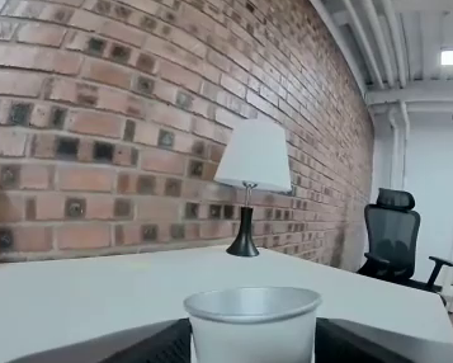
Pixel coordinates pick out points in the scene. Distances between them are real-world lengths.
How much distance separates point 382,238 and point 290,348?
1.633 m

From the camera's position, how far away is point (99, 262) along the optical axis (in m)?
0.343

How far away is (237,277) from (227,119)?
0.486 meters

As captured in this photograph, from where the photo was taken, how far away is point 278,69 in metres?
0.822

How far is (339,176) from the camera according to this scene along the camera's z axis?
4.478 feet

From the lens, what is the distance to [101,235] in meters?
0.385

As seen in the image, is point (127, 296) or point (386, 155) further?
point (386, 155)

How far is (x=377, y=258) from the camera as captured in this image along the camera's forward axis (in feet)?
2.859

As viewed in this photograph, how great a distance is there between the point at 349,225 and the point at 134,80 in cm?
202.9

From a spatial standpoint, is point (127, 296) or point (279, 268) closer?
point (127, 296)

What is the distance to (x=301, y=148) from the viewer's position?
37.32 inches

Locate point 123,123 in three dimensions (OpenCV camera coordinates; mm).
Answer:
(-234, -139, 431)

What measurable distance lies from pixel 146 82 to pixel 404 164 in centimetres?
300.1

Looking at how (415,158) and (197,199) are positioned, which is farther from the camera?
(415,158)

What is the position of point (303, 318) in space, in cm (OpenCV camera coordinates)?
(3.1, 5.4, 5.9)

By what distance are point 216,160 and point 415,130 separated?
3.051 metres

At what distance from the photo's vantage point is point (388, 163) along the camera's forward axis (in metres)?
2.346

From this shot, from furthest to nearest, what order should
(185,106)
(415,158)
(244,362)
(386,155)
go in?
(386,155) → (415,158) → (185,106) → (244,362)

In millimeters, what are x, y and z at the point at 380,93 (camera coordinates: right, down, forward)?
(1821, -1217, 1943)

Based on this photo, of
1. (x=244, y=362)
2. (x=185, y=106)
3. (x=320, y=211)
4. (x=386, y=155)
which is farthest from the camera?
(x=386, y=155)

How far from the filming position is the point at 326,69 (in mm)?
1210

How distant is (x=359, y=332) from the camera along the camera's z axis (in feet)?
0.151

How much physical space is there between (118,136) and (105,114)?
5.6 centimetres
